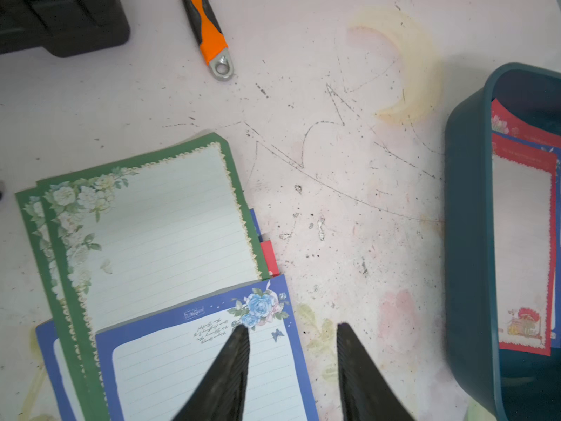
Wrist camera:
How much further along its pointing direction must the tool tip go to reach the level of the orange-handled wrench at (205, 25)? 22.9 cm
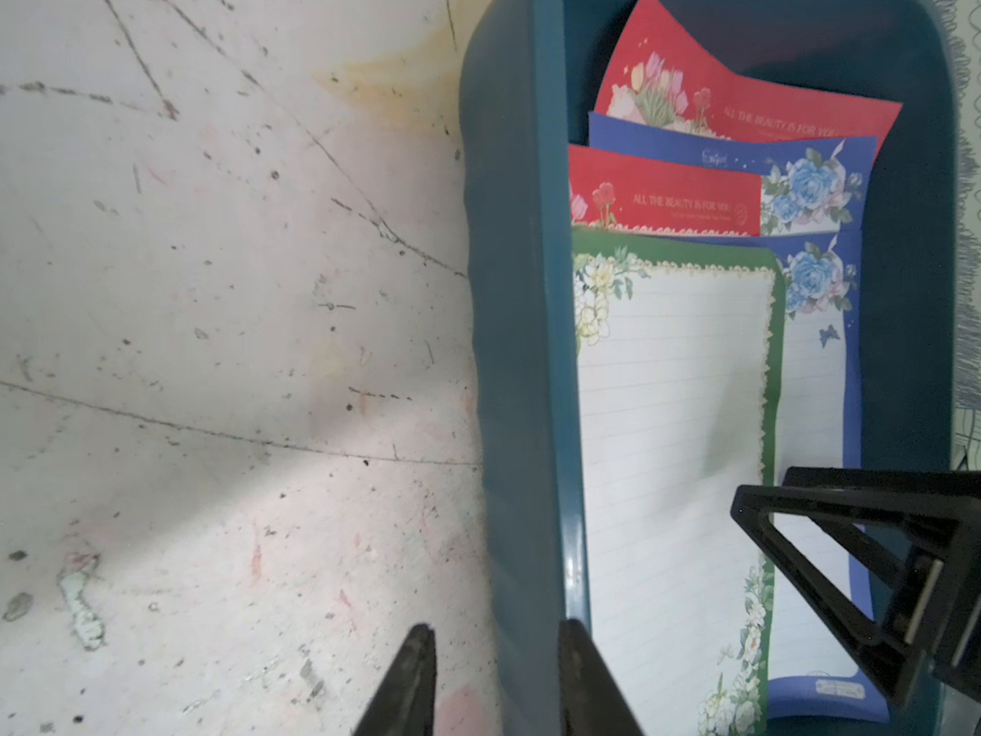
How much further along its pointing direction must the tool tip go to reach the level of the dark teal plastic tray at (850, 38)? 18.7 cm
